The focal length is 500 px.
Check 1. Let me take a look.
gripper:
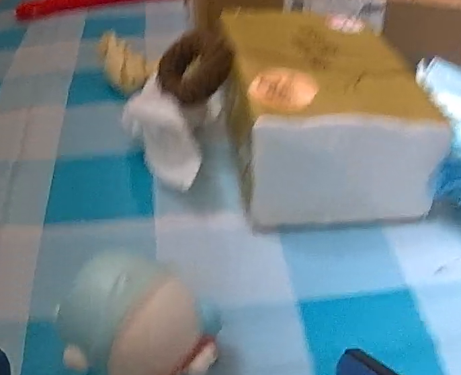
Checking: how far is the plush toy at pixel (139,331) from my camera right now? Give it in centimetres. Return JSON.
{"answer_cm": 14.9}
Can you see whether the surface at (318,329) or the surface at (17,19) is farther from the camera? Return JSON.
{"answer": "surface at (17,19)"}
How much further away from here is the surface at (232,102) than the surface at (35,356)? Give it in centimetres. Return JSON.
{"answer_cm": 8.4}
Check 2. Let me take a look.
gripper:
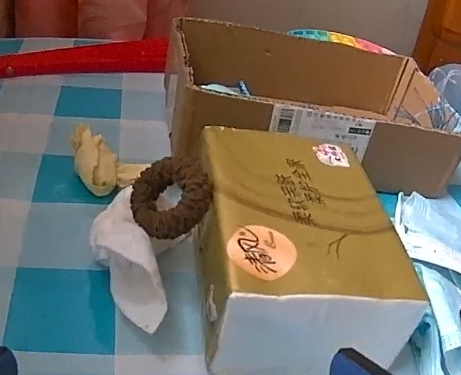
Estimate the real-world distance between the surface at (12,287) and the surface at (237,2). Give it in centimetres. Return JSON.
{"answer_cm": 111.0}
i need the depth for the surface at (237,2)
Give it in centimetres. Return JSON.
{"answer_cm": 121.4}
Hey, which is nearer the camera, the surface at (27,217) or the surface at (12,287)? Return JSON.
{"answer": "surface at (12,287)"}
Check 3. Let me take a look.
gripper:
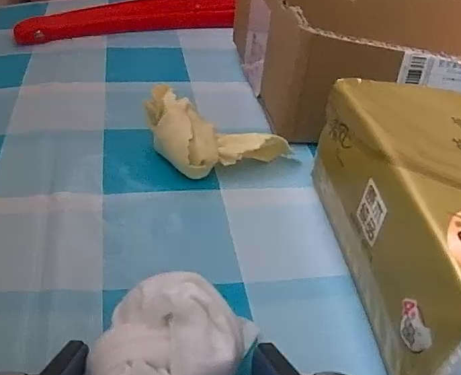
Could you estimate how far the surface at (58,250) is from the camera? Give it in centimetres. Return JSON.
{"answer_cm": 19.9}
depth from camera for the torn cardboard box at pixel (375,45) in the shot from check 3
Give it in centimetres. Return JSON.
{"answer_cm": 24.1}
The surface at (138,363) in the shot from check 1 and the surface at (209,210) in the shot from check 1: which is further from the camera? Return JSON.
{"answer": "surface at (209,210) in the shot from check 1"}
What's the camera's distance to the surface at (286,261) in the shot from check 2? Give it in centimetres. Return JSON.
{"answer_cm": 21.0}
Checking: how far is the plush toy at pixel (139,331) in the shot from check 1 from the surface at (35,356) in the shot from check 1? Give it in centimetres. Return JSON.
{"answer_cm": 6.1}
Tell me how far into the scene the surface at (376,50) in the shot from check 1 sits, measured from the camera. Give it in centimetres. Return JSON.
{"answer_cm": 26.3}
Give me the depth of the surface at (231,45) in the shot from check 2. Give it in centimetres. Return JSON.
{"answer_cm": 43.5}
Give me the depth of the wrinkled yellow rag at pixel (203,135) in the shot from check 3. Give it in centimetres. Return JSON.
{"answer_cm": 23.6}
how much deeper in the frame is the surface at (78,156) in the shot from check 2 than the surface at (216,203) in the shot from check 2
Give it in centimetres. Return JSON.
{"answer_cm": 7.7}
